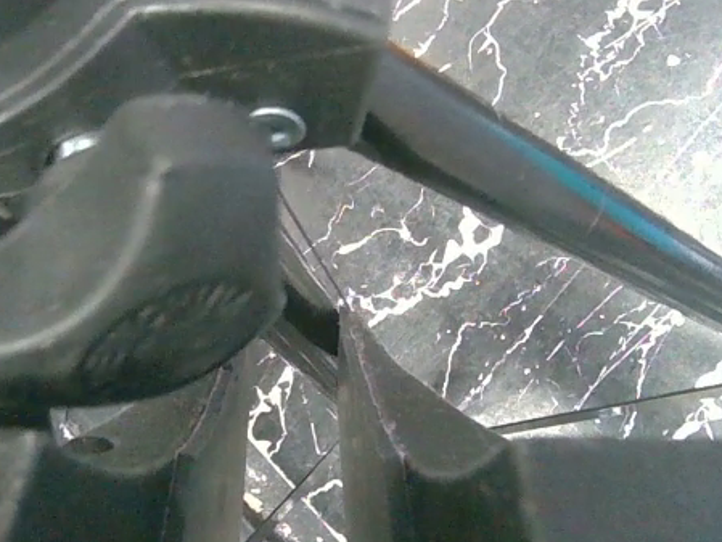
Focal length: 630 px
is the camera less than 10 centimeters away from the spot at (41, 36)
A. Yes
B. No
A. Yes
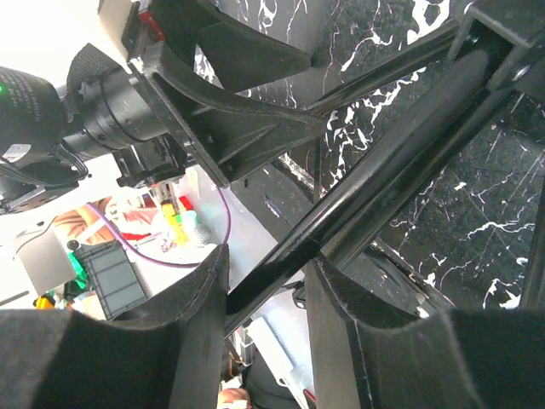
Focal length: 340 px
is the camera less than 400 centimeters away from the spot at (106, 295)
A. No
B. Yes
B. Yes
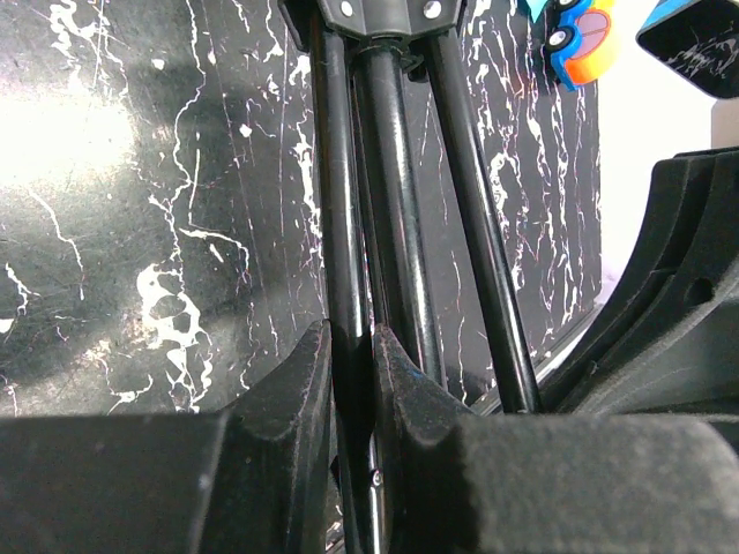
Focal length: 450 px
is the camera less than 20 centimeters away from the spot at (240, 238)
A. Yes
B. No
B. No
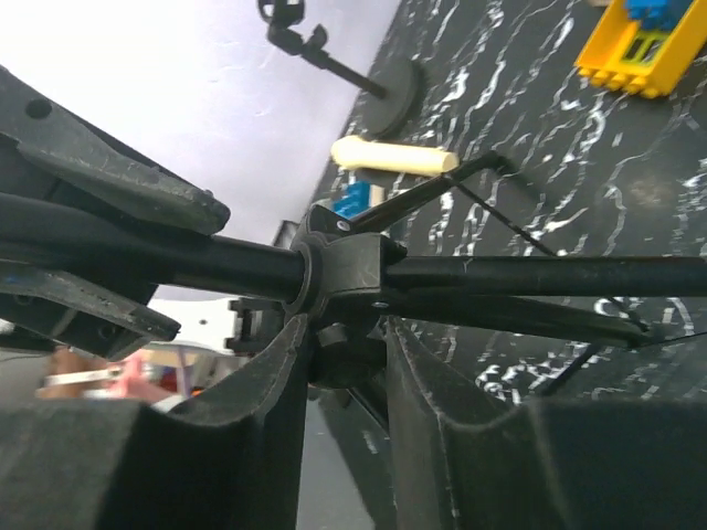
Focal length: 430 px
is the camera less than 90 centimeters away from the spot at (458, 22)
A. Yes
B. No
A. Yes
